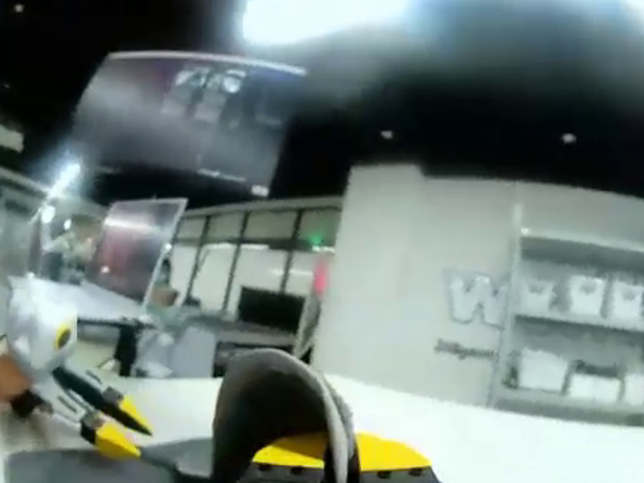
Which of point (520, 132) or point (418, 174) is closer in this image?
point (520, 132)

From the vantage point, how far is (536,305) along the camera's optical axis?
1789mm

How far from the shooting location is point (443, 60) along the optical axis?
1.946 metres

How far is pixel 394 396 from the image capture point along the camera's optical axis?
88.3 cm

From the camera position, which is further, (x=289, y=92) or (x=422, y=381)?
(x=422, y=381)

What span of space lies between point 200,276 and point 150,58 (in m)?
4.682

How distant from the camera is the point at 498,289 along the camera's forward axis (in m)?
2.386

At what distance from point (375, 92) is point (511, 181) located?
1.527 m

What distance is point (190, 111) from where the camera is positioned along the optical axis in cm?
64.5

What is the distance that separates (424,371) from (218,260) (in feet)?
11.775

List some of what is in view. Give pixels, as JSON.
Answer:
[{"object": "towel", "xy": [277, 394]}]

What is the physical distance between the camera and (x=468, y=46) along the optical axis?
5.700ft

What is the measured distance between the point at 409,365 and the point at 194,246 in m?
4.173

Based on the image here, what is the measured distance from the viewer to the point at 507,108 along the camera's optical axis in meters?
2.145

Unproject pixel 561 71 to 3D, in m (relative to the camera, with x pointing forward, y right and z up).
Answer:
(1.506, 1.648, 1.304)

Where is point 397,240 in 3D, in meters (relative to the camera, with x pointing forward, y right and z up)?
(2.868, 0.698, 0.015)

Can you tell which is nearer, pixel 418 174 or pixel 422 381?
pixel 422 381

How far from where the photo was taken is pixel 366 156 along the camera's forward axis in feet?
10.805
